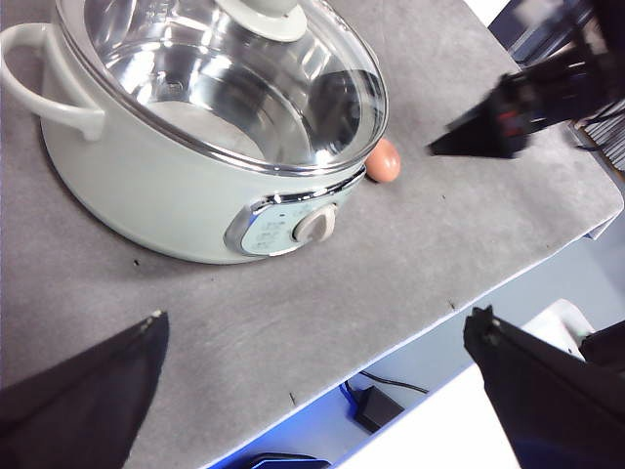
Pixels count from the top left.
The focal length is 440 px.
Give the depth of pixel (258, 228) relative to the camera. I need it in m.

0.31 m

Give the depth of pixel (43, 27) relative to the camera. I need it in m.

0.26 m

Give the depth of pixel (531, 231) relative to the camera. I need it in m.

0.64 m

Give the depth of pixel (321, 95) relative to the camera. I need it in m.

0.40 m

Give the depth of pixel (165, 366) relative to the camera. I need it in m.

0.31 m

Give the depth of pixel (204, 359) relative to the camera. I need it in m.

0.33 m

